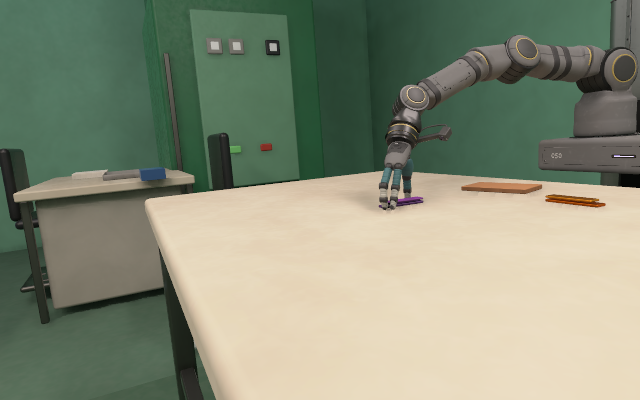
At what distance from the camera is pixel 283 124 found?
3.46 metres

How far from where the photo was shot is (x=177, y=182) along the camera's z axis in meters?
2.43

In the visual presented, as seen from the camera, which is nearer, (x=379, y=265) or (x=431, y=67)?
(x=379, y=265)

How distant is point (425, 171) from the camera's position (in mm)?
4838

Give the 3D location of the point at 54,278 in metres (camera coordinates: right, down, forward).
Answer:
(-1.469, 0.434, 2.281)

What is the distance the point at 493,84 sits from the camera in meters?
3.81

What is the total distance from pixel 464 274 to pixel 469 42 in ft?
13.65

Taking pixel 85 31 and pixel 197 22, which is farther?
pixel 85 31

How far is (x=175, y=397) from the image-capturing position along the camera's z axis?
149.3cm

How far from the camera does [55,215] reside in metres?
2.25

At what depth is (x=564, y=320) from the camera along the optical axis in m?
0.29

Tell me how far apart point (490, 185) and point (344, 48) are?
4948 millimetres

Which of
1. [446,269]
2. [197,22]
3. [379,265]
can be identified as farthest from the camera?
[197,22]

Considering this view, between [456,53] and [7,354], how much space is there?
424.1cm

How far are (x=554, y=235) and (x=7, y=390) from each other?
2023 millimetres

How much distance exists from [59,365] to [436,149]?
3948 millimetres

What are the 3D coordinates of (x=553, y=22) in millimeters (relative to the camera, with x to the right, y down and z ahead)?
(1829, -1390, 3229)

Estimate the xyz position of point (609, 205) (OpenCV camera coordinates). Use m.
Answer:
(0.460, 0.009, 0.655)

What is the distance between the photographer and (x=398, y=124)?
2.663 feet

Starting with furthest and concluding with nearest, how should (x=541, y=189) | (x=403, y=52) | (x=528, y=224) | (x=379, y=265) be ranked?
(x=403, y=52), (x=541, y=189), (x=528, y=224), (x=379, y=265)

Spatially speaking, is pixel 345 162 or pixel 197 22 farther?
pixel 345 162

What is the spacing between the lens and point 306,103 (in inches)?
139.85

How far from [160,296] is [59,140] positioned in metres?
2.62
